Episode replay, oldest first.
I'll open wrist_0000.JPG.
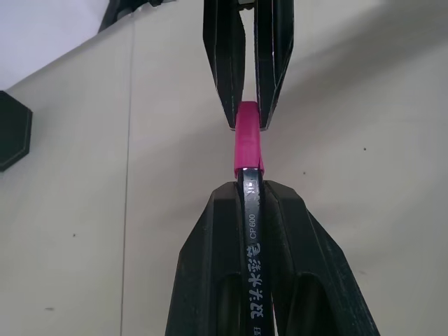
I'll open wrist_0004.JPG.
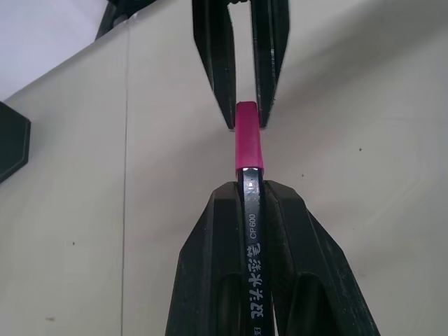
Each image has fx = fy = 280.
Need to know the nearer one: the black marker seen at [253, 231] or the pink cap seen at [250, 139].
The black marker is the nearer one.

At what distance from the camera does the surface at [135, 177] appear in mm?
321 mm.

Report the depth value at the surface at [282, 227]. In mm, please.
Depth: 69 mm.

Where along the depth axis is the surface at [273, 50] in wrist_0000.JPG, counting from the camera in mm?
It's roughly 107 mm from the lens.

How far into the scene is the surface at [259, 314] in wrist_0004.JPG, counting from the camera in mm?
It's 70 mm away.

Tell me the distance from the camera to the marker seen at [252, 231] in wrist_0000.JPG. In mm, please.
Around 80 mm.

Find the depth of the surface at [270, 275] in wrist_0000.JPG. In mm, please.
I'd estimate 72 mm.

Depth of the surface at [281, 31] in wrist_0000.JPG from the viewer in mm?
Looks like 107 mm.

